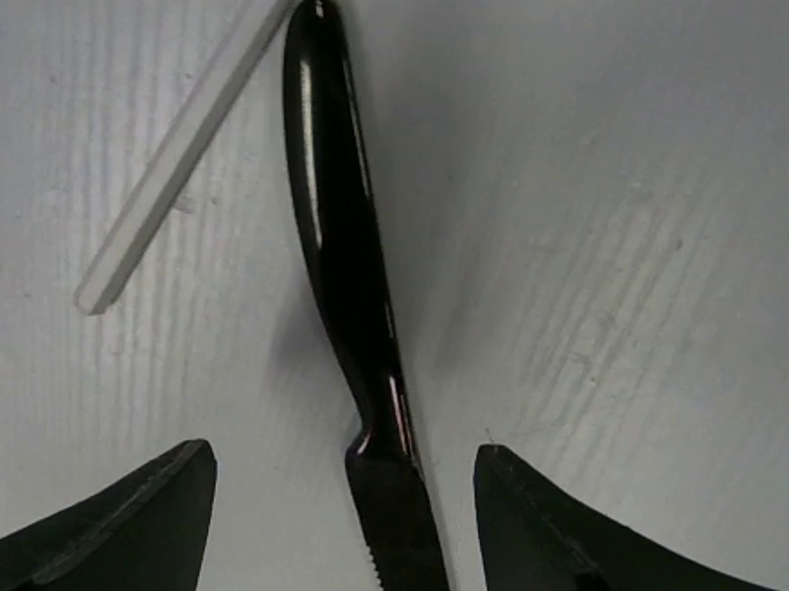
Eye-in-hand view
you're the gripper. is the black knife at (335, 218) less than 3.2 in from your fingertips? Return a boolean.
true
